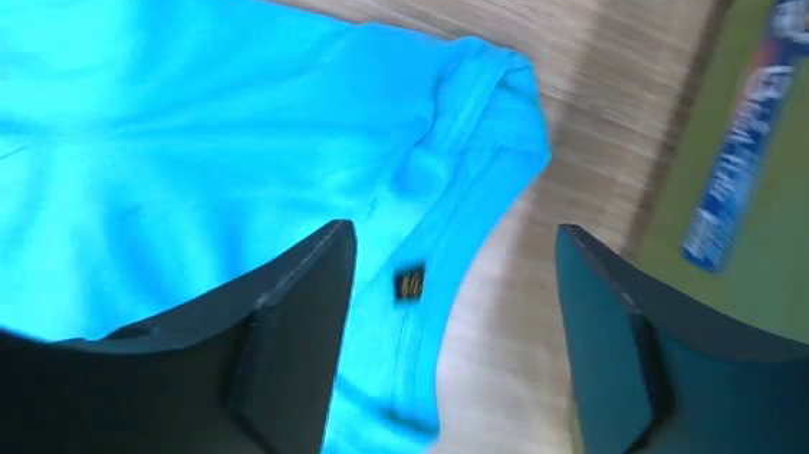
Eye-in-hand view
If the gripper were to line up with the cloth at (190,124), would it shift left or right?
left
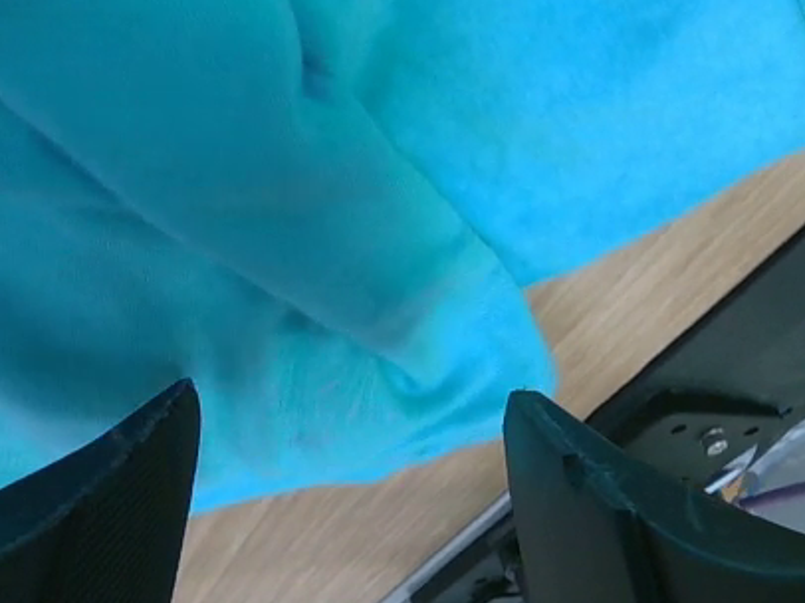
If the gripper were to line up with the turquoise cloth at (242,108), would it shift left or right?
left
